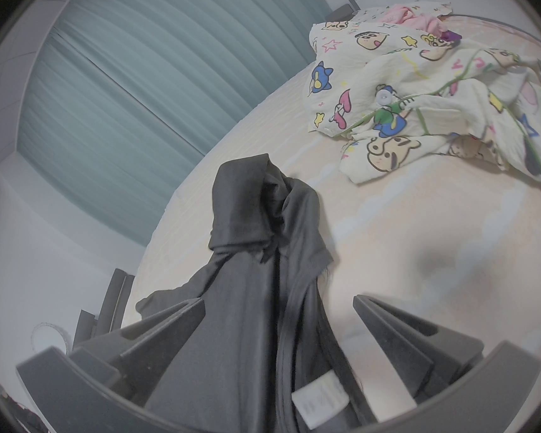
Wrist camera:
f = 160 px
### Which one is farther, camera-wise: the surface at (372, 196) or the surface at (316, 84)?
the surface at (316, 84)

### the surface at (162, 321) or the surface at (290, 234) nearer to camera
the surface at (162, 321)

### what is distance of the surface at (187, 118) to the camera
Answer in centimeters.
116.7 centimeters

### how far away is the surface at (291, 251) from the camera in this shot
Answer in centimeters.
13.7 centimeters

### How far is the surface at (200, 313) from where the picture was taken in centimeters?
8.4 centimeters

